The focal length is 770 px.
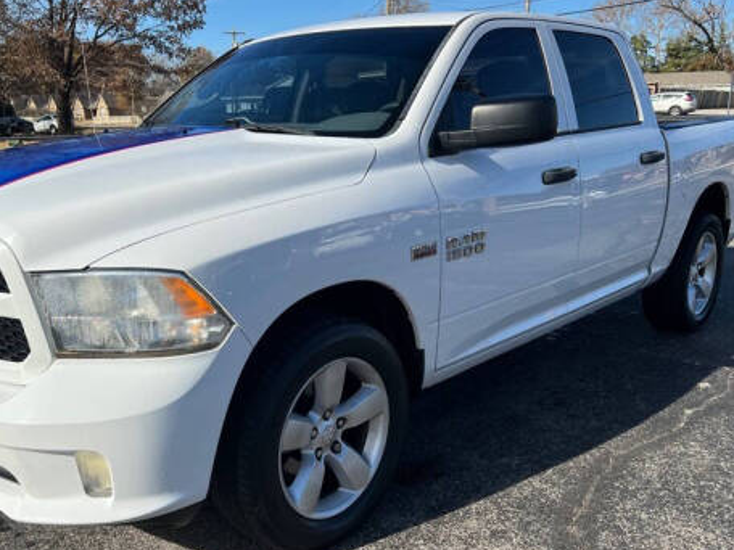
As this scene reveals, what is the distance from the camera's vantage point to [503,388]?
435 centimetres

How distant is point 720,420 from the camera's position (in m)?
3.89

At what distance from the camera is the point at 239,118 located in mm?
3477

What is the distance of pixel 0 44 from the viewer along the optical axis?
30149 millimetres

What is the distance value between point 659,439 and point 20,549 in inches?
110

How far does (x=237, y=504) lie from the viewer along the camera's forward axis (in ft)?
7.83

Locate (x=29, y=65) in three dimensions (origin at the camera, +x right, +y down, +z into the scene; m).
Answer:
(-14.13, -8.79, 31.92)

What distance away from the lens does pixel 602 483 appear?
322 cm

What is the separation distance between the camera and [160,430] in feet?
6.77

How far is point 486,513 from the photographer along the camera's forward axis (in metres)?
2.97

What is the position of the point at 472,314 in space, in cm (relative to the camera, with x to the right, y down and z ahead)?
(43, 16, 317)

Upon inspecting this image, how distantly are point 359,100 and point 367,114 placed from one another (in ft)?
0.45

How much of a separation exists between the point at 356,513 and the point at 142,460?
3.16 ft

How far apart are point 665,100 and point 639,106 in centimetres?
5216

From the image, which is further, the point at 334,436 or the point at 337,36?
the point at 337,36

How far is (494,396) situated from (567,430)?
1.79 feet

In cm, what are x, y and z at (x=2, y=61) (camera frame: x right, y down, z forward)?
(-1554, -909, 3242)

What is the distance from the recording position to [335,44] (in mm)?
3620

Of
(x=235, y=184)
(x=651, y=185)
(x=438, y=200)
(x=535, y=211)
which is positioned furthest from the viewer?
(x=651, y=185)

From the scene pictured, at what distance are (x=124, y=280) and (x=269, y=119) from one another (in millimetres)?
1497

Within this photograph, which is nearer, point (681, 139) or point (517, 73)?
point (517, 73)

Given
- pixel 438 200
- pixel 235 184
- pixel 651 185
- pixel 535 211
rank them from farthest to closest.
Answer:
pixel 651 185 > pixel 535 211 > pixel 438 200 > pixel 235 184
